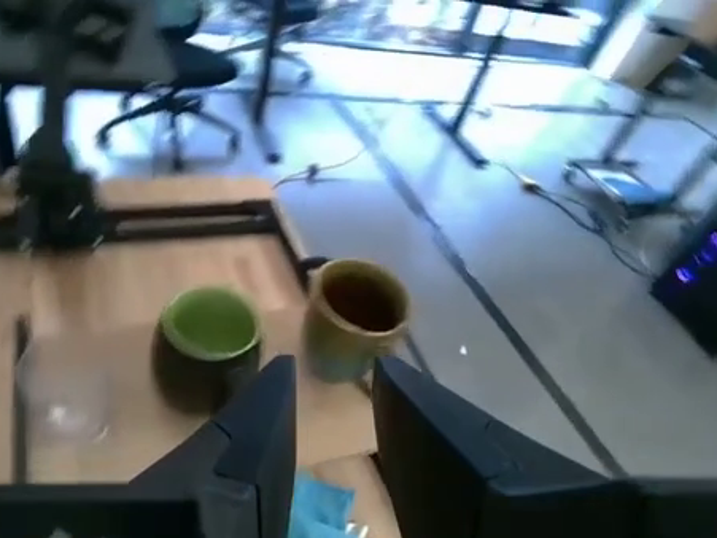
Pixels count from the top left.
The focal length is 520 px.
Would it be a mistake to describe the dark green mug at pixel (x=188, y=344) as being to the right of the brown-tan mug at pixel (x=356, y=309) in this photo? Yes
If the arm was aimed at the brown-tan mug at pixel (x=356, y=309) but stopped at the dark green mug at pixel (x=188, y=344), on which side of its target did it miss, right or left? Left
